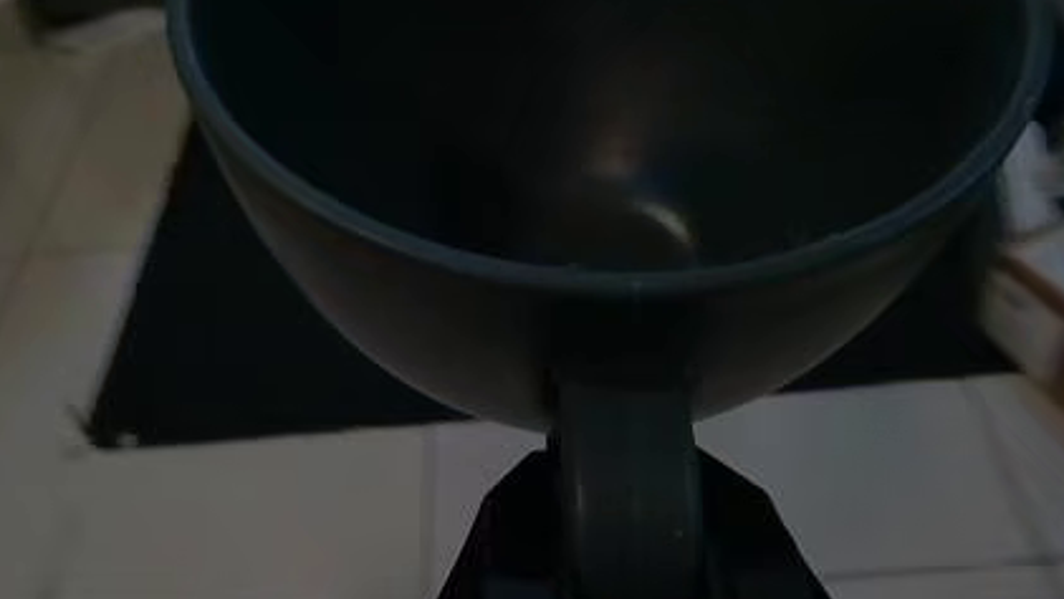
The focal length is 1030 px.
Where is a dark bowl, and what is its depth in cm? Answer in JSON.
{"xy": [592, 72], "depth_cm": 16.0}
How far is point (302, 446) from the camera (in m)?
1.012
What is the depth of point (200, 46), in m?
0.107
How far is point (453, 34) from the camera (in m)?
0.155
